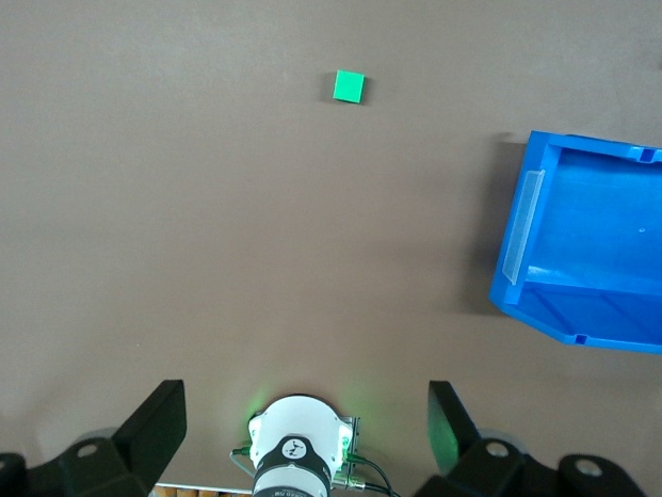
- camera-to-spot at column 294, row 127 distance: 58.3 cm
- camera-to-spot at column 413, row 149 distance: 58.3 cm
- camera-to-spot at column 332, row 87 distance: 56.3 cm
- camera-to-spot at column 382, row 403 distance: 72.8 cm
